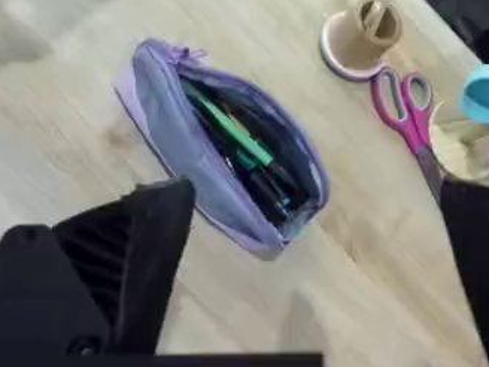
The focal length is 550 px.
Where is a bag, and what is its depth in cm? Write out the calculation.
Location: (151, 93)
Endpoints: (134, 52), (304, 223)
Size in the image = √((304 − 134)² + (223 − 52)²) = 241 px
Real size ≈ 20.9 cm
Distance = focal length × real size ÷ size in the image = 550 × 20.9 ÷ 241 = 47.7 cm
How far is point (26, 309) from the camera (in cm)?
11.6
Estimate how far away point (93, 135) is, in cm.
48.9
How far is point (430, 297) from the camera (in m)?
0.569
